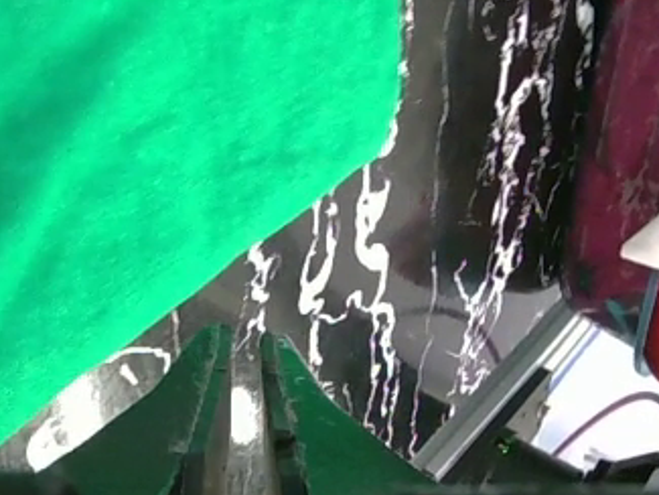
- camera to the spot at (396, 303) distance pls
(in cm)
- 40.0 cm
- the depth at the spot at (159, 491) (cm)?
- 7.5 cm
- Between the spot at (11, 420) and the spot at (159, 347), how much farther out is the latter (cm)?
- 6.5 cm
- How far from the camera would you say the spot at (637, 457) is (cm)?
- 54.7 cm
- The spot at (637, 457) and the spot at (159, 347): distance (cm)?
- 40.3 cm
